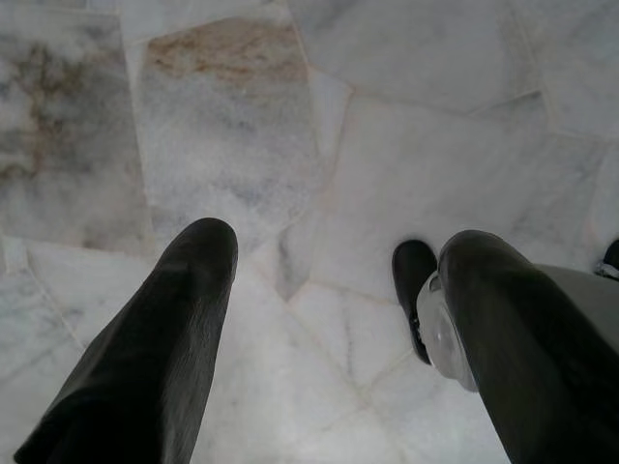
Input: Estimate the distance that separates the floor at <406, 164> and the surface at <118, 232>. Use millimeters.
Output: 516
Input: Tell me if the surface at <228, 243> is farther away than the surface at <233, 154>.
Output: no
Input: What's the depth of the floor at <406, 164> in this frame? Use millimeters.
Output: 622
